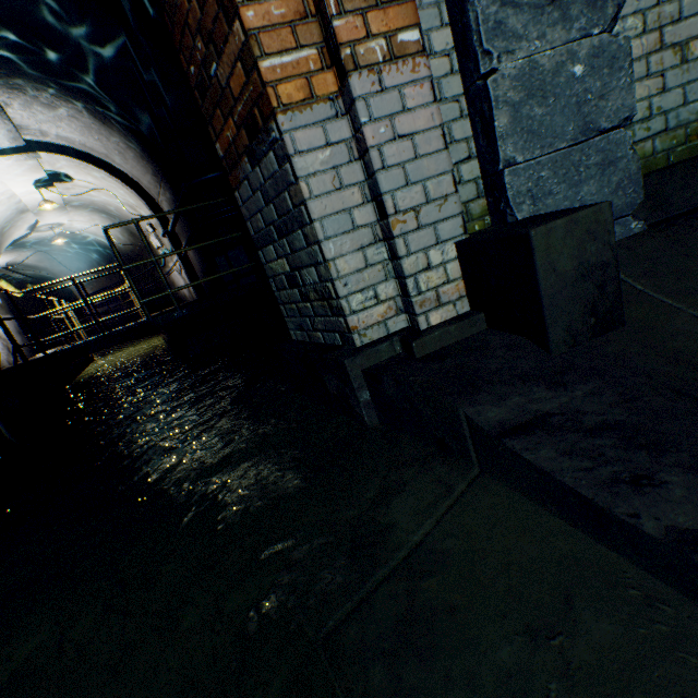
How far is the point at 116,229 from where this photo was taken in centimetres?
1255

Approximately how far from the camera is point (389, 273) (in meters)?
1.75

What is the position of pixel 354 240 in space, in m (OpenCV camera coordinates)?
(0.03, -0.52, 1.67)

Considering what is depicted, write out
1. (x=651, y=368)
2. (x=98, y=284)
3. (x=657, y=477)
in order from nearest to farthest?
(x=657, y=477) < (x=651, y=368) < (x=98, y=284)

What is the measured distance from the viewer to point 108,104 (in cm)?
520

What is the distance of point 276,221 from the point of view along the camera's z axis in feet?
6.25

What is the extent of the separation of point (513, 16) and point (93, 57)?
5715 mm

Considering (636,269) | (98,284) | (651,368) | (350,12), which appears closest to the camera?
(651,368)

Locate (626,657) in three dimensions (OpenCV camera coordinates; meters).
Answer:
(0.55, 0.61, 0.69)

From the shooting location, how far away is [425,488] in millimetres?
1283

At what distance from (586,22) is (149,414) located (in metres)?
4.72

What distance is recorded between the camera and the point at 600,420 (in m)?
1.03

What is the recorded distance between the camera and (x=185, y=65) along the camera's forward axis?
196cm

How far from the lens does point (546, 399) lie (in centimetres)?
115

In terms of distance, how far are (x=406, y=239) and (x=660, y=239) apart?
121 cm

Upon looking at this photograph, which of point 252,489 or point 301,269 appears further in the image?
point 301,269

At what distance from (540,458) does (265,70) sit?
1.75 metres

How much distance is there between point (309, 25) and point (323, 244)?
0.87 meters

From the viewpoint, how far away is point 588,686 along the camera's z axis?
678mm

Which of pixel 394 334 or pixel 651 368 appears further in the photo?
pixel 394 334

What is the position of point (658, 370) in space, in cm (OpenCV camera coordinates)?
(101, 7, 114)

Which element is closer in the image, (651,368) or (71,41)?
(651,368)

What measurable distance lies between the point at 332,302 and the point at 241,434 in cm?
118
